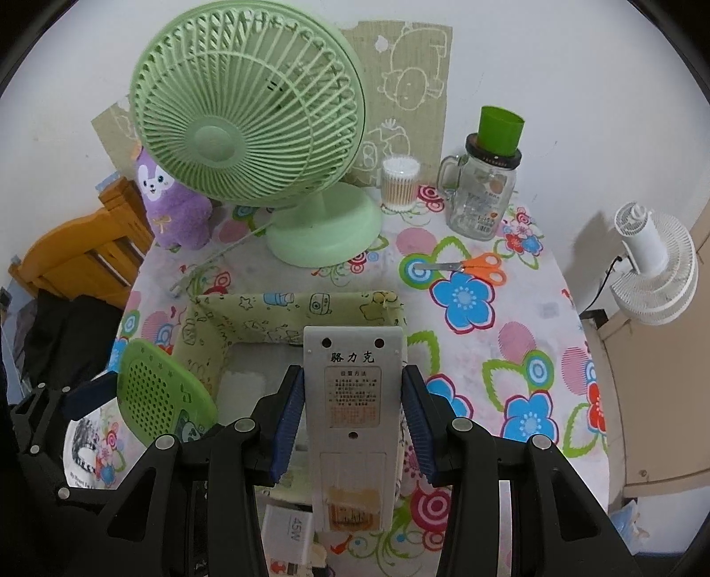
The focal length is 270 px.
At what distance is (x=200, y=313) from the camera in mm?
233

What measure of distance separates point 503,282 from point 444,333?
118 mm

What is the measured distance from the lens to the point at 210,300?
8.96 inches

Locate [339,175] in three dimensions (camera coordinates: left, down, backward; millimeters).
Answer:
(12, -114, -224)

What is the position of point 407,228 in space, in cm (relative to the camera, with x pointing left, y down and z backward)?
(-8.0, -10.9, -38.2)

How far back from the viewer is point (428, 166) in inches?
16.16

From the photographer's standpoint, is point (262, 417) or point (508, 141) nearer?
point (262, 417)

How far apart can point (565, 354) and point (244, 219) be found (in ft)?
1.722

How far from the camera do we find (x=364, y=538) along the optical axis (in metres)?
0.191

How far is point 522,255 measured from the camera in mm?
343

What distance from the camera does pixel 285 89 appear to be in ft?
0.421

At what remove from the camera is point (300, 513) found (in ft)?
0.622

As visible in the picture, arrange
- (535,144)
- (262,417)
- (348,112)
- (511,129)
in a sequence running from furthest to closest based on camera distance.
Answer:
(535,144), (511,129), (348,112), (262,417)

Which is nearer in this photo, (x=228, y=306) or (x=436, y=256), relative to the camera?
(x=228, y=306)

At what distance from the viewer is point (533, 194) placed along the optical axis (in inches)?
17.43

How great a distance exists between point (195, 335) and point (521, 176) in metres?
0.578

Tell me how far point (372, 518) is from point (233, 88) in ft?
0.855

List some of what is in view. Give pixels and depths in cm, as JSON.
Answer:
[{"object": "green desk fan", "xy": [266, 132], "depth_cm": 15.5}, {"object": "cotton swab tub", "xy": [400, 182], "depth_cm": 35.3}, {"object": "green cup", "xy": [500, 132], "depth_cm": 22.4}]
